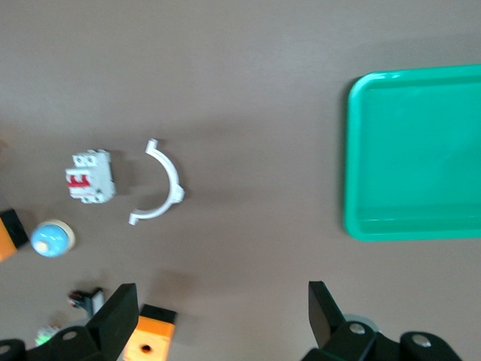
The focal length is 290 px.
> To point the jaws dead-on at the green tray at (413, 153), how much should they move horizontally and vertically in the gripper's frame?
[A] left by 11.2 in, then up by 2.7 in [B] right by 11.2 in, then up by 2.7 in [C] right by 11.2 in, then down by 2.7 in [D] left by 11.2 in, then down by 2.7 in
B
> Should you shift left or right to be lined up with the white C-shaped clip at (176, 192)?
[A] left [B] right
A
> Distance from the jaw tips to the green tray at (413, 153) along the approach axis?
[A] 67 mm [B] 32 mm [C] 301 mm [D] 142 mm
C
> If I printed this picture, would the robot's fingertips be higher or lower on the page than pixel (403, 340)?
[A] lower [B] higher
B
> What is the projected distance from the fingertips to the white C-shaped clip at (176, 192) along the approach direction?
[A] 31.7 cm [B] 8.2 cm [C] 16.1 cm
A
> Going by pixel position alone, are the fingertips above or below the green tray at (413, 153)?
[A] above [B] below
B
